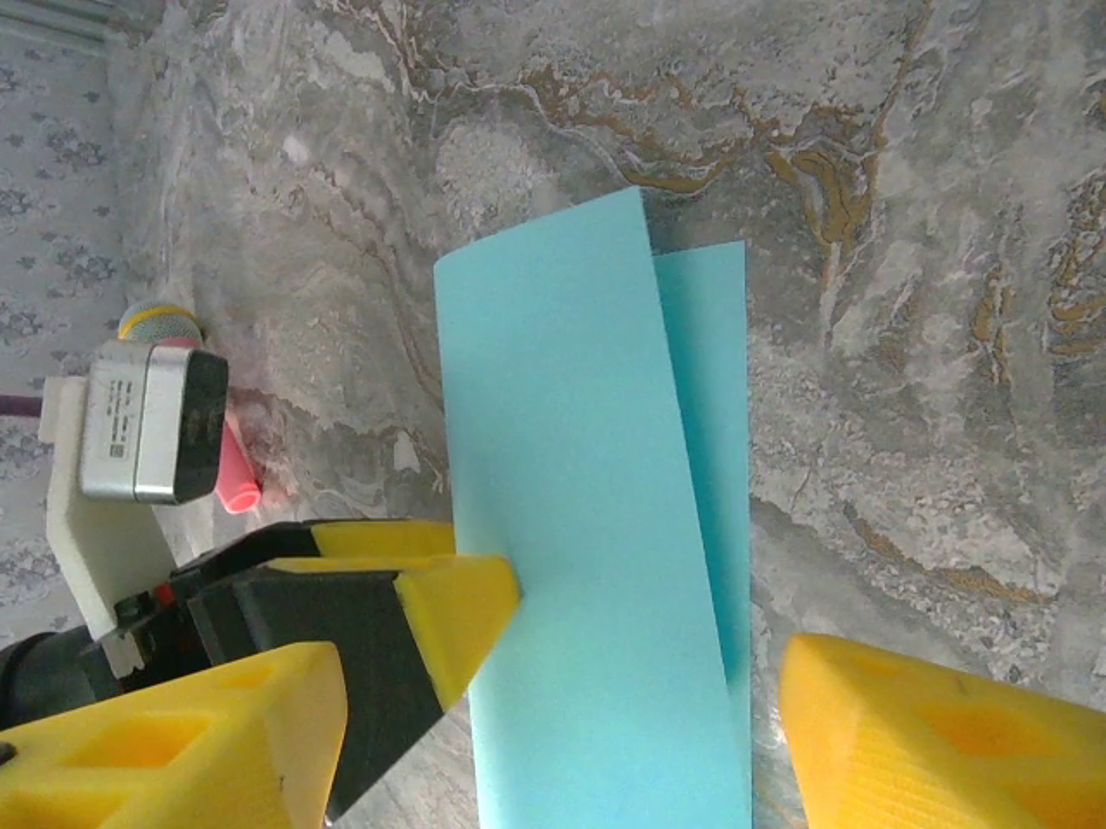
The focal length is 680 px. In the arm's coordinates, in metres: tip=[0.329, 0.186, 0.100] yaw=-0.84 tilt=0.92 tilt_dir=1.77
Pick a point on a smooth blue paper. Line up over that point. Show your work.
Smooth blue paper: pixel (609, 726)
Spot straight below the gripper: (845, 563)
Offset right in the image ~ -0.058 m
Offset up in the image ~ -0.051 m
Image right, in the arm's axes = (cos(yaw), sin(yaw)) = (cos(-0.84), sin(-0.84)) = (0.667, -0.745)
Image up, in the arm's axes = (-sin(yaw), cos(yaw)) = (0.745, 0.667)
Move = offset right * image right + offset up * image up = -0.058 * (0.667, -0.745) + (-0.051) * (0.745, 0.667) = (-0.077, 0.009) m
Target = tip + move = (0.329, 0.186) + (-0.077, 0.009) = (0.252, 0.195) m
Length of the move = sqrt((-0.077)**2 + 0.009**2) = 0.078 m
Lined up already (within 0.02 m)? 0.078 >= 0.02, so no
